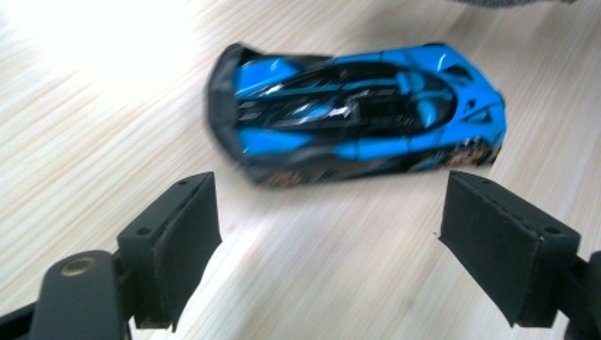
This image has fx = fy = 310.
Give me the range from the camera to the spot at pixel (6, 139).
1) 163 mm
2) 524 mm
3) 292 mm

1)

Give me the range from the camera to the toy car at (362, 112).
1) 145 mm
2) 73 mm

1)

Give me the range from the camera to the spot at pixel (535, 126).
1) 56 mm
2) 31 mm
3) 100 mm
4) 178 mm

4)

Give me the range from the camera to the spot at pixel (247, 231).
1) 146 mm
2) 64 mm
3) 97 mm

1)

